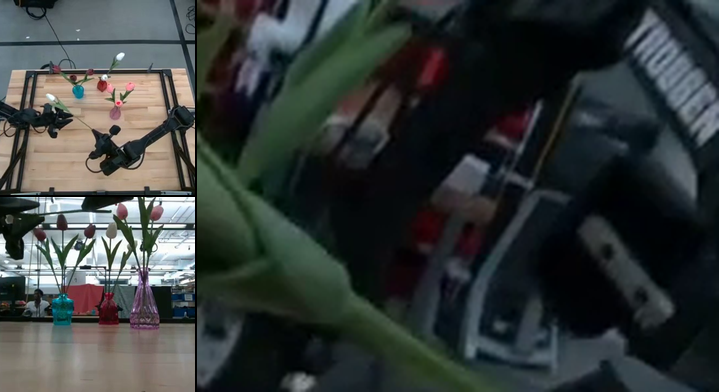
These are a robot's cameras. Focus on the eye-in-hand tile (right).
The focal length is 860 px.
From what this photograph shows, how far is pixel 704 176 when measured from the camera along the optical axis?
379mm

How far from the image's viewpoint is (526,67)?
55.7cm

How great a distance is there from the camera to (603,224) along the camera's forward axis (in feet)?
0.988

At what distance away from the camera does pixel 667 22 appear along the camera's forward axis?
1.519 ft

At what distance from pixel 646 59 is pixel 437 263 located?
246.6 cm

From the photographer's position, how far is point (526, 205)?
9.845 feet

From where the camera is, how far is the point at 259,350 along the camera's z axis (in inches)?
26.76

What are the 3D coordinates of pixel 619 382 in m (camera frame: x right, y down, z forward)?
(0.018, 0.021, 0.098)

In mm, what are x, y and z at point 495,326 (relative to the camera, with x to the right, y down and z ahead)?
(130, 478, 3107)

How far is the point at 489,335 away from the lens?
3098 millimetres

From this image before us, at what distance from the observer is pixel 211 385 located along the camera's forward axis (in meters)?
0.662

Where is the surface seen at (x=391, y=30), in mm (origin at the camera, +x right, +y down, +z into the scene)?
(-24, -59, 311)

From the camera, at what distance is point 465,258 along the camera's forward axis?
10.001 ft
